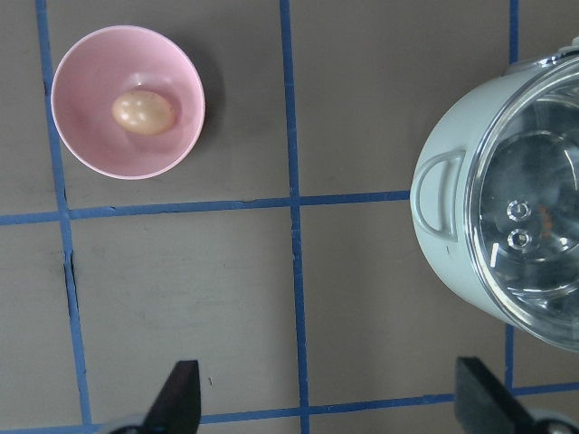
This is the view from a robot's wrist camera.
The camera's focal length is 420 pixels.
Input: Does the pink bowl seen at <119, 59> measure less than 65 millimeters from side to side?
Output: Nope
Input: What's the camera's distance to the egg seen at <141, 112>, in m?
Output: 0.406 meters
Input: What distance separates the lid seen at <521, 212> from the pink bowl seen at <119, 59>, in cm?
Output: 42.4 centimeters
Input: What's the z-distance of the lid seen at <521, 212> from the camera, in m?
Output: 0.427 meters
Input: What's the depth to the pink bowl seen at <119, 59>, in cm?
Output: 39.5 centimeters
